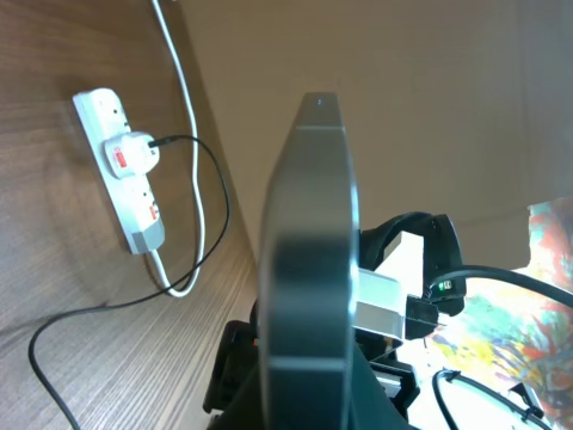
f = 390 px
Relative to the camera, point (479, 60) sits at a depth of 0.737 m.
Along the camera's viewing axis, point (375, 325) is 0.137 m out.
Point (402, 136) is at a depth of 0.806 m.
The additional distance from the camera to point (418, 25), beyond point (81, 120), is 0.273 m.
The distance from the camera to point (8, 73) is 0.380 m.
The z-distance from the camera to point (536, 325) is 2.670 m.
